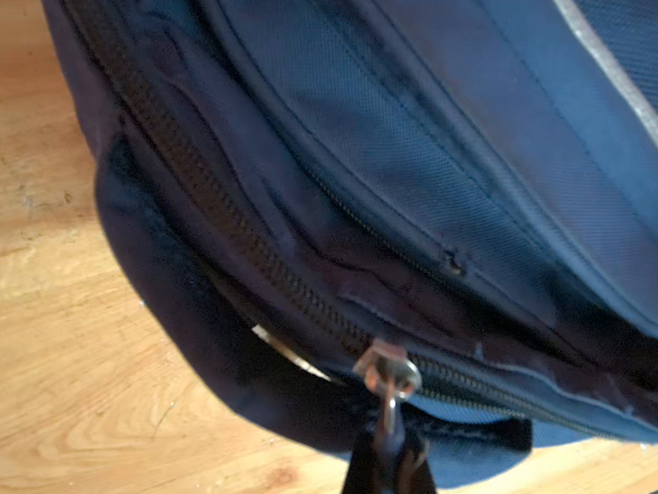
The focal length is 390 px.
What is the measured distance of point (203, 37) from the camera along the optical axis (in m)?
0.113

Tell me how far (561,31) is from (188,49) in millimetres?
101

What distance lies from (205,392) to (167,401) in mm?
16

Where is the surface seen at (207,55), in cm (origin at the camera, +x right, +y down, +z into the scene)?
(-3.2, -4.9, 11.1)

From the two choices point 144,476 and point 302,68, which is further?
point 144,476

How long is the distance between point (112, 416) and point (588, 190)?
21.2 centimetres

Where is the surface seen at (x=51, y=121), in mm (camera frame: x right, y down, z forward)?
(-102, -45, 163)

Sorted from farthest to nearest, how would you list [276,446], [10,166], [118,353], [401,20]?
[276,446], [118,353], [10,166], [401,20]

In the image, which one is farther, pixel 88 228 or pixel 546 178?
pixel 88 228

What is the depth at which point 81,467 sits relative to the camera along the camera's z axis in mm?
201

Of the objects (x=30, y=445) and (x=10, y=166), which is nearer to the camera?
(x=10, y=166)

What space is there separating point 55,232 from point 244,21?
12.0 cm

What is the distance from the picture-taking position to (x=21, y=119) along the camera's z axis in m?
0.162

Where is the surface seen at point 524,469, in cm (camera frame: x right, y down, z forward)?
(12.3, 12.9, 23.5)

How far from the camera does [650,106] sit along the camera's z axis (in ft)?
0.336

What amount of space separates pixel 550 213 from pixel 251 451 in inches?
7.06

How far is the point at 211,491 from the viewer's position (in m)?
0.212

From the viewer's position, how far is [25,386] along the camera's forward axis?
0.188 meters

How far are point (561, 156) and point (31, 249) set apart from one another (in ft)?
0.643

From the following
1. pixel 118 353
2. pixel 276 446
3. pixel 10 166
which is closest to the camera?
pixel 10 166

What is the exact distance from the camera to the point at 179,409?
199 millimetres

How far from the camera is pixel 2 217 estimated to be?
0.559ft

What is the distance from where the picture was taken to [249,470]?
0.212 meters
